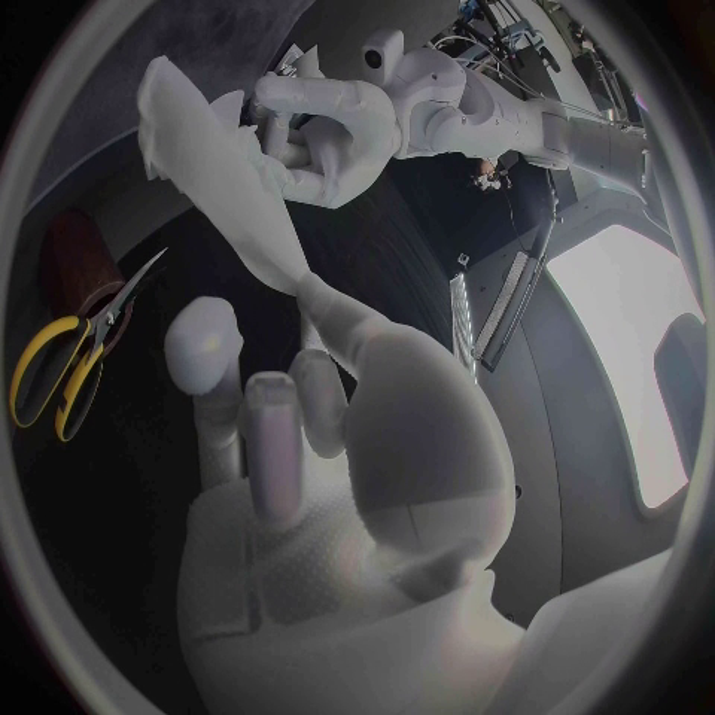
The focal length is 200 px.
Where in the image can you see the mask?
[224, 172]

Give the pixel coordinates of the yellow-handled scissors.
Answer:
(67,356)

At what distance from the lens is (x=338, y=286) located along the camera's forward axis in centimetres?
106.2

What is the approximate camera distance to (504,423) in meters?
1.290
